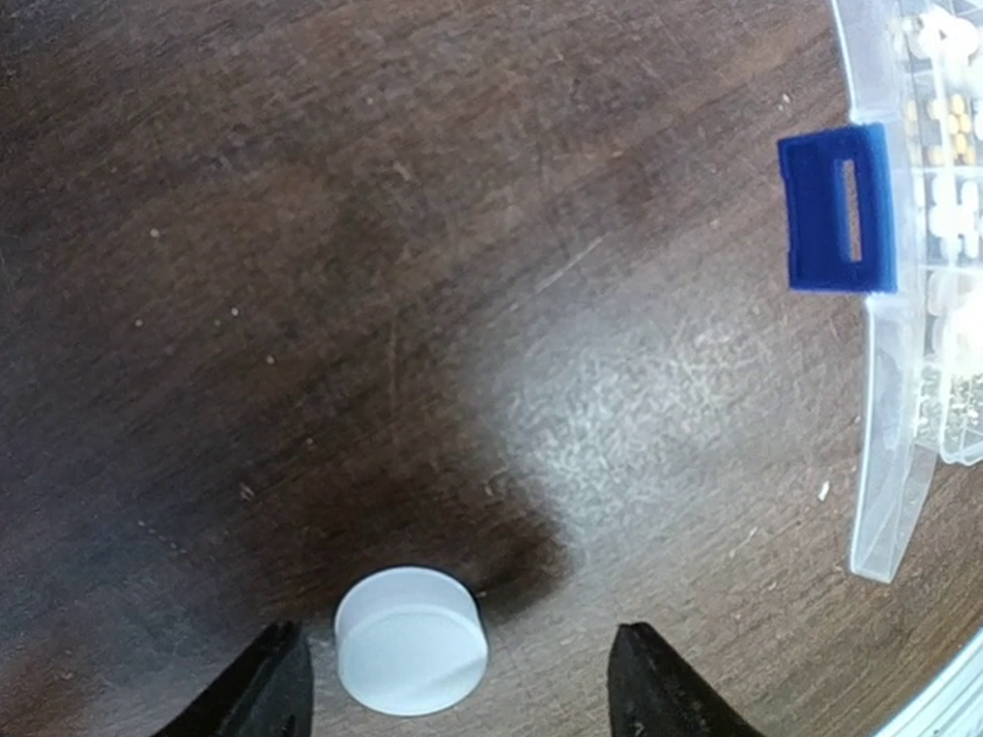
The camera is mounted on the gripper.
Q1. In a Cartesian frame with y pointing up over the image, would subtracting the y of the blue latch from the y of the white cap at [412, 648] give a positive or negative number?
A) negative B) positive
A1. A

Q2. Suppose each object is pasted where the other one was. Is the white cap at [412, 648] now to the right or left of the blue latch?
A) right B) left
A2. A

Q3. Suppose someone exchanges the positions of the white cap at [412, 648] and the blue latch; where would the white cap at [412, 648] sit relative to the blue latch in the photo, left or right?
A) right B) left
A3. A

